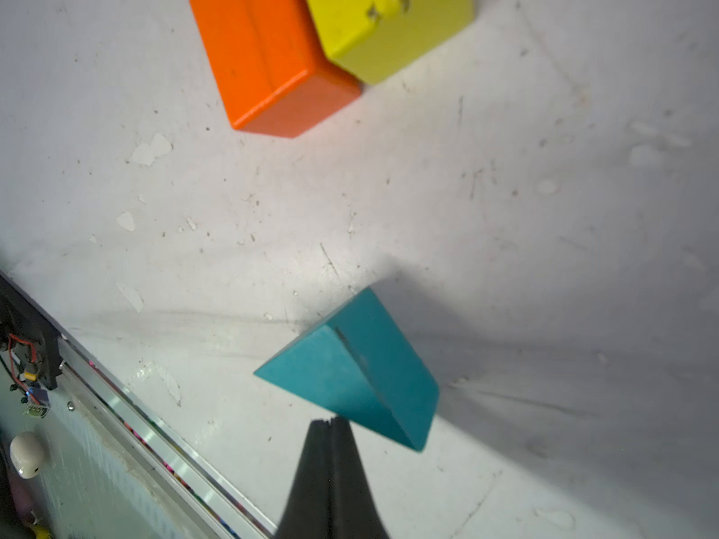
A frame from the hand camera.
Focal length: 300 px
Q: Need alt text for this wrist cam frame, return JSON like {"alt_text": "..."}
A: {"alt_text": "Wrist camera view of a teal triangular prism on a scuffed white surface, with orange and yellow blocks at the top edge and dark gripper fingertips at the bottom."}
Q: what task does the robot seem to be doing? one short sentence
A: It seems to be manipulating toy blocks on a white surface, with the gripper right by the teal prism.
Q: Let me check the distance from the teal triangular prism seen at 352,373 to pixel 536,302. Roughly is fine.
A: 55 mm
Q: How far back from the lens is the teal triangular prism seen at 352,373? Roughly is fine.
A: 85 mm
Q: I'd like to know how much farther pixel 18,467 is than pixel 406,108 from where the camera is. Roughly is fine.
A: 241 mm
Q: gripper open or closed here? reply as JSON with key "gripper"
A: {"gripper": "closed"}
